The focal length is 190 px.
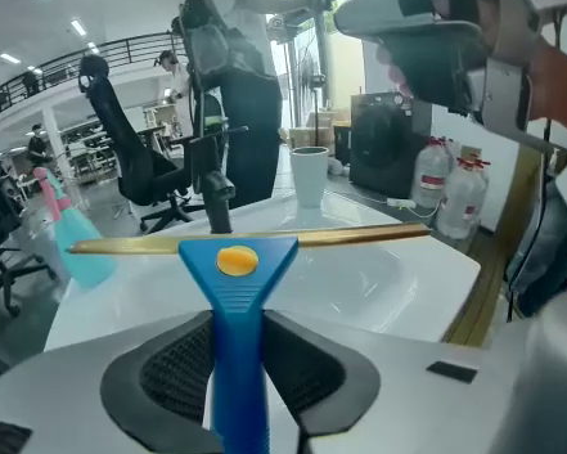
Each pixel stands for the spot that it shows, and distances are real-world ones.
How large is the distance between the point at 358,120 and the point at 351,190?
2.235ft

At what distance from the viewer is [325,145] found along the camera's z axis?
2915 millimetres

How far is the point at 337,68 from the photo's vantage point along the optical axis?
8.635 feet

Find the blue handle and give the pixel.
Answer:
(239, 367)

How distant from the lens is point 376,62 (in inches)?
75.57

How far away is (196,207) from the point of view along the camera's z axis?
142.3cm

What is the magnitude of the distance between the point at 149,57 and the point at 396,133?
259.95 inches

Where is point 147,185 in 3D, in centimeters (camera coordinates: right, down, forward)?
(-72.3, -22.2, 85.9)

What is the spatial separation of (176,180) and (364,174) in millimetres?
1716

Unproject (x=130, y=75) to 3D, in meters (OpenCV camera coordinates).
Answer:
(-4.130, -4.452, 3.493)

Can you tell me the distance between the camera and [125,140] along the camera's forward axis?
2.351 ft

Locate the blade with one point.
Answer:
(338,234)

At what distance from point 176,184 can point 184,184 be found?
0.046 meters

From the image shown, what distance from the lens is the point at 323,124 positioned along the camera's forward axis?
282.5 cm

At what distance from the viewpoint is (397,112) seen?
4.610 feet

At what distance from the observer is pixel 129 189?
0.851 meters
